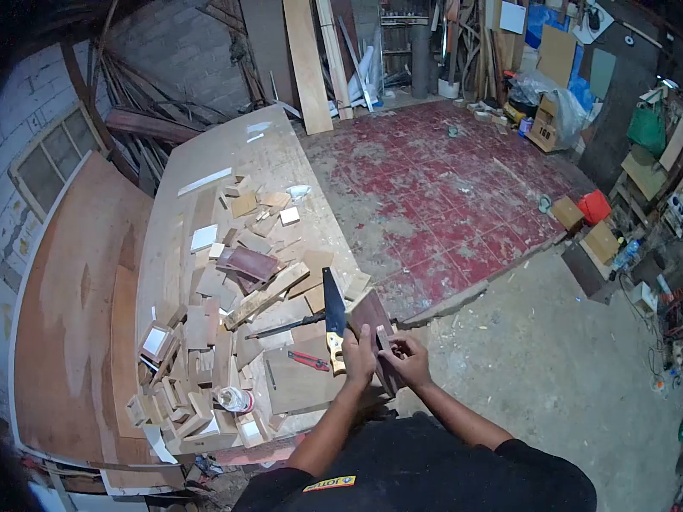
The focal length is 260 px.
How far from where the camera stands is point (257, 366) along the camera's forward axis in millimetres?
825

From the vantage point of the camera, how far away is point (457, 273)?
157.8 cm

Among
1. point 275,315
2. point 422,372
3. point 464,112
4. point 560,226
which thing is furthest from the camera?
point 464,112

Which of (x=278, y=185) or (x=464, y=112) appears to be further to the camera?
(x=464, y=112)

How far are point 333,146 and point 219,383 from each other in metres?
2.459

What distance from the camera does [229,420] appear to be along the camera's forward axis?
0.689m

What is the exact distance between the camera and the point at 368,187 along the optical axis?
2.177 meters

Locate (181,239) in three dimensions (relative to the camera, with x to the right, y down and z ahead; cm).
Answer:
(-86.0, -9.3, 122.2)

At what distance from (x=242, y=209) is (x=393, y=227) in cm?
108.1

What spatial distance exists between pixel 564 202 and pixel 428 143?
1.503m

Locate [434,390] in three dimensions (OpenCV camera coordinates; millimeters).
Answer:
(186, 279, 466)

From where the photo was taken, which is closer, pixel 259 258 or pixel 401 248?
pixel 259 258

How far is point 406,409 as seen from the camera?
130.8 cm

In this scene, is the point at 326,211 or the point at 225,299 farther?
the point at 326,211

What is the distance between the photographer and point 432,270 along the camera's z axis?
1636 millimetres

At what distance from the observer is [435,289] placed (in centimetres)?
155.5

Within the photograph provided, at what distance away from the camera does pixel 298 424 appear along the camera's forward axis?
28.03 inches

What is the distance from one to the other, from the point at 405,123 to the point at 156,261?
2.772 meters

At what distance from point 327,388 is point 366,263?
3.521 ft

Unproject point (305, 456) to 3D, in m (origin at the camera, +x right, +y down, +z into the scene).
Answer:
(-0.076, 0.363, 0.375)

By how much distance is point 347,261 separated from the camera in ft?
3.409

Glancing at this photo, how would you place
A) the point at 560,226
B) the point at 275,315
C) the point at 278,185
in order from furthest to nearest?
the point at 560,226, the point at 278,185, the point at 275,315

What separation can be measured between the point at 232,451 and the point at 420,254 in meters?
1.557
